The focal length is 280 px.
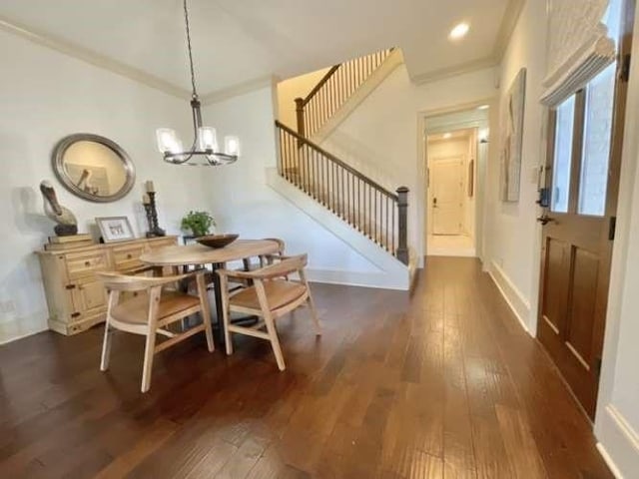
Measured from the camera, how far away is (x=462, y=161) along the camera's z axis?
7316mm

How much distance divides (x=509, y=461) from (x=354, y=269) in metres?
2.63

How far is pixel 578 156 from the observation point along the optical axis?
1574 millimetres

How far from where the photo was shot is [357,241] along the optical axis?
3652 millimetres

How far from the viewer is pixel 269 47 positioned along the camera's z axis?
3.22 metres

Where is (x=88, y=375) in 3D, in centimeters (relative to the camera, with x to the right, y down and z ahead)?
(-156, 92, 190)

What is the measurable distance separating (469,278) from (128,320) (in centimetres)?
377

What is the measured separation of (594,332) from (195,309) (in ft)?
7.54

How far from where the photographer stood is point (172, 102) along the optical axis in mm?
4012

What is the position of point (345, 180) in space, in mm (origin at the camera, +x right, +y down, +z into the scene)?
(414, -930, 4406)

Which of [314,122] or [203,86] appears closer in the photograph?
[203,86]

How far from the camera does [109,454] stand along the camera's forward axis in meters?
1.27

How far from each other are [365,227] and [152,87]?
3.48 metres

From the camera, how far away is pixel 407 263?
3439mm

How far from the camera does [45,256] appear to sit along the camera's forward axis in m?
2.59

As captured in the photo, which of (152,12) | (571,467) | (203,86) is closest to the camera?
(571,467)

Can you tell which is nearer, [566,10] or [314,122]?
[566,10]

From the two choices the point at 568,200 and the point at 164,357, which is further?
the point at 164,357

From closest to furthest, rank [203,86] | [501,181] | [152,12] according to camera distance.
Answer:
[152,12] < [501,181] < [203,86]

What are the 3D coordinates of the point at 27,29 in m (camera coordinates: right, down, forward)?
(-2.65, -1.91, 2.55)

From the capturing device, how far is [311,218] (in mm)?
3887

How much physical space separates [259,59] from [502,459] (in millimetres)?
4168

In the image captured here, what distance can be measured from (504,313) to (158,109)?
4.77m
